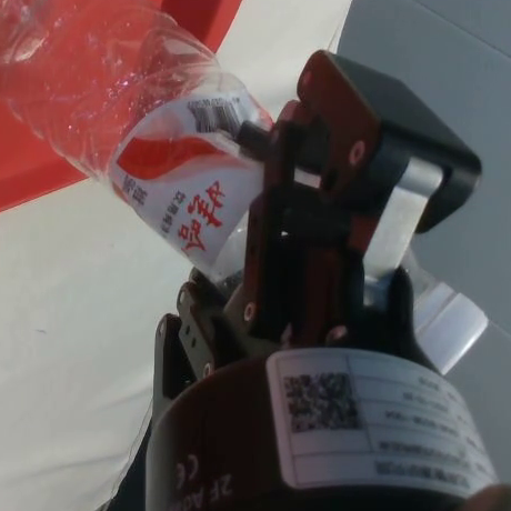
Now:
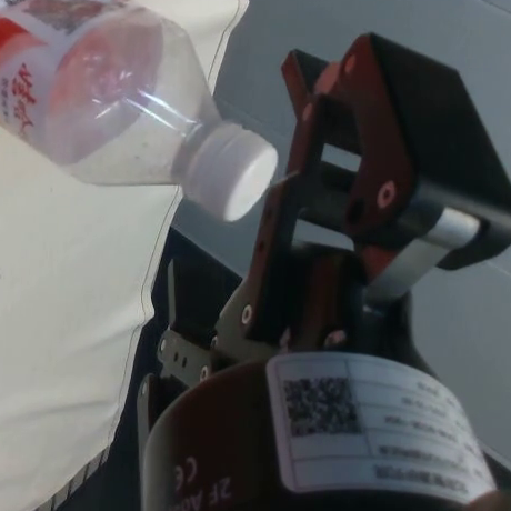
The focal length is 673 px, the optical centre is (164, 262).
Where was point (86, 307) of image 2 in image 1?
[119, 365]
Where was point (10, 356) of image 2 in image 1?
[38, 413]
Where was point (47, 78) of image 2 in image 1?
[238, 204]
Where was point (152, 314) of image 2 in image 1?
hidden
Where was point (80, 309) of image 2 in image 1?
[113, 367]
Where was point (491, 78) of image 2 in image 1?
out of view
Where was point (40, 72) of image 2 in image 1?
[230, 196]
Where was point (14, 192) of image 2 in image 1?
[81, 253]
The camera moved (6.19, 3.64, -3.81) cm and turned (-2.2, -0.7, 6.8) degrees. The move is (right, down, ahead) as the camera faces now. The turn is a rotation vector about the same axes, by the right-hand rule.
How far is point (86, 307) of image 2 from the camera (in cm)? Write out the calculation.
Match in image 1: (119, 365)
Lens distortion: small
With the camera's turn undone = (119, 365) rotated by (2.2, 0.7, -6.8) degrees = (138, 343)
Parallax in x = 138 - 86 = 52 px
Pixels from centre = 138 - 164 = -26 px
Depth = (focal length * move right - pixels from centre * move ahead) / parallax = (673 * 6.19 - (-26) * (-3.81)) / 52 = (4165.87 - 99.06) / 52 = 4066.81 / 52 = 78.2 cm
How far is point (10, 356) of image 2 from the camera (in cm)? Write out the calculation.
Match in image 1: (38, 413)
Lens distortion: small
With the camera's turn undone = (38, 413) rotated by (2.2, 0.7, -6.8) degrees = (65, 399)
Parallax in x = 65 - 10 = 55 px
Pixels from centre = 65 - 164 = -99 px
Depth = (focal length * move right - pixels from centre * move ahead) / parallax = (673 * 6.19 - (-99) * (-3.81)) / 55 = (4165.87 - 377.19) / 55 = 3788.68 / 55 = 68.9 cm
